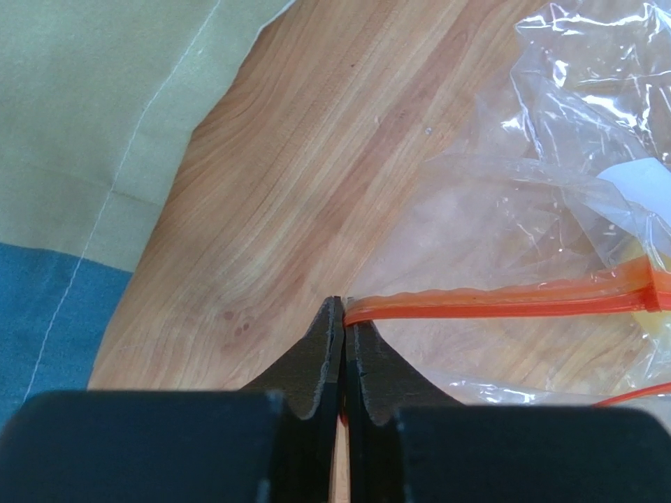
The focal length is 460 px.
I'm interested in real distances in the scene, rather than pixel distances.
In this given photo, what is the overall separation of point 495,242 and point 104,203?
0.628 ft

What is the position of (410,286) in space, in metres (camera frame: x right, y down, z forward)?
(0.042, 0.019, 0.251)

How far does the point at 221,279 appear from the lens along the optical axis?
0.25m

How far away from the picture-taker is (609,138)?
241mm

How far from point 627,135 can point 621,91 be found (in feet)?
0.08

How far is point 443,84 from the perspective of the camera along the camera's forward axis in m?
0.23

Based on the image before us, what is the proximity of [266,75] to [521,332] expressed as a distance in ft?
0.65

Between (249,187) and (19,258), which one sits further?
(249,187)

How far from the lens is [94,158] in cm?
16.3

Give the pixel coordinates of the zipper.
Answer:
[523,302]

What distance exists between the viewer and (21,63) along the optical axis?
0.425 feet

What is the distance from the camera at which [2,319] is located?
16.7cm

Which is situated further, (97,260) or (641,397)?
(641,397)

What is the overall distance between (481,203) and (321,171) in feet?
0.29

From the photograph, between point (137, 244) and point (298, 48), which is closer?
point (137, 244)

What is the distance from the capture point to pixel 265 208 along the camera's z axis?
240mm

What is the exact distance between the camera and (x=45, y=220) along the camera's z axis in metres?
0.16

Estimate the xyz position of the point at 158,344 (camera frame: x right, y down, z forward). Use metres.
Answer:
(-0.097, 0.051, 0.251)
